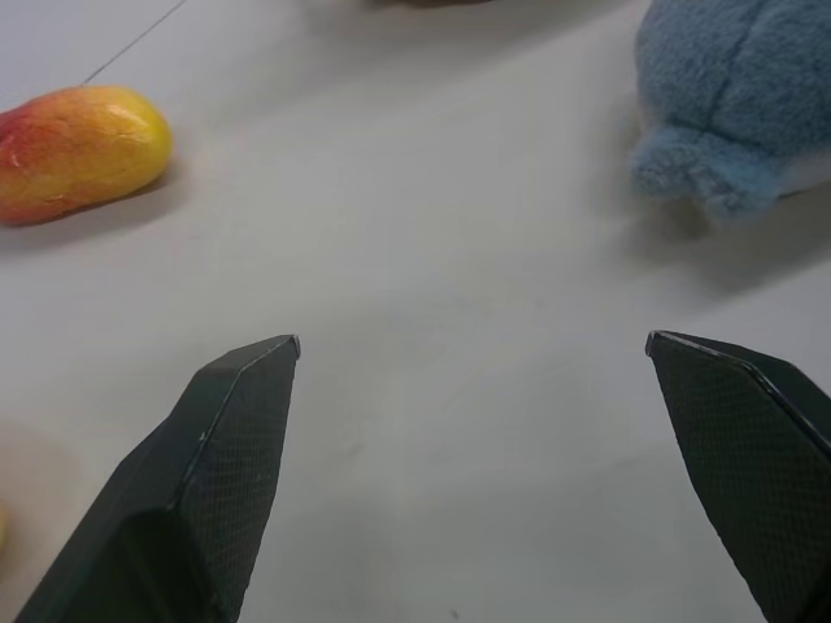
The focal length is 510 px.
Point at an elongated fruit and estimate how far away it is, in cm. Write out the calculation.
Pixel: (79, 148)
Edge pixels: (59, 90), (94, 205)
Apparent size = √((94 − 59)² + (205 − 90)²) = 120 px
Real size ≈ 4.7 cm
Depth = focal length × real size ÷ apparent size = 510 × 4.7 ÷ 120 = 20.0 cm
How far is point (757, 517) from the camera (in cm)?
7.1
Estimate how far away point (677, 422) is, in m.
0.091
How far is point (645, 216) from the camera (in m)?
0.152
